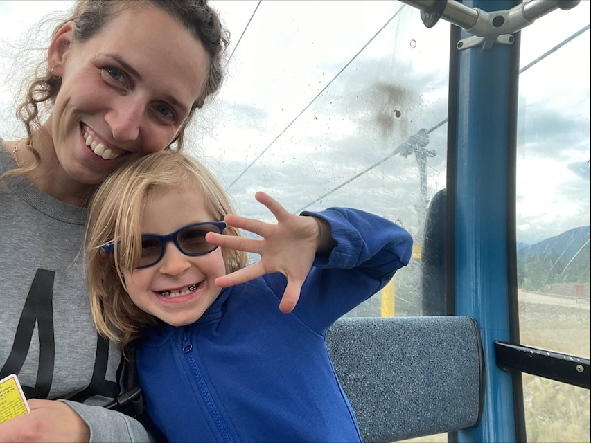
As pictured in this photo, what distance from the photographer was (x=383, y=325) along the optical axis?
3.99 feet

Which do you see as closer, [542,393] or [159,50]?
[159,50]

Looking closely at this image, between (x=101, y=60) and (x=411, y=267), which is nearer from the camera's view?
(x=101, y=60)

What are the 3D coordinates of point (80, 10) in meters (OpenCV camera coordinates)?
(-0.34, -0.33, 0.72)

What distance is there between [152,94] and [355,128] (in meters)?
0.78

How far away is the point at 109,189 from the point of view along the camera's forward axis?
72 centimetres

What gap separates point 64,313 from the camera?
68cm

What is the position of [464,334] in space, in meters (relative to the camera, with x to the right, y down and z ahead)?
(0.51, 0.34, 1.37)

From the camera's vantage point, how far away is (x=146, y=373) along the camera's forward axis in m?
0.75

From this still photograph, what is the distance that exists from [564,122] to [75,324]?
1329mm

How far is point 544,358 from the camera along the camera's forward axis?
49.3 inches

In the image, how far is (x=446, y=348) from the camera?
1.33 meters

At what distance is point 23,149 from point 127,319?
1.03 ft

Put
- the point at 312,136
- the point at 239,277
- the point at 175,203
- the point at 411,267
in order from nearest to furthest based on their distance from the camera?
the point at 239,277 < the point at 175,203 < the point at 312,136 < the point at 411,267

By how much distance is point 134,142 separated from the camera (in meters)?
0.71

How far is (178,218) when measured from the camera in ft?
2.30

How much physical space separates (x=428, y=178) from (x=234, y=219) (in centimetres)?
108

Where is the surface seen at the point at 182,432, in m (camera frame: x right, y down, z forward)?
(-0.18, 0.33, 0.72)

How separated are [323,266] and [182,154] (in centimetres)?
32

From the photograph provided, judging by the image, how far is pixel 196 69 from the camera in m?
0.72

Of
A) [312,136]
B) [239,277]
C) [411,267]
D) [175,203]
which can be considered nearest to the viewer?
[239,277]

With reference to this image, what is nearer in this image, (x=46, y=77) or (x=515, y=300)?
(x=46, y=77)

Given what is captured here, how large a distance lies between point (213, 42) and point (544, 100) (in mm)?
1051
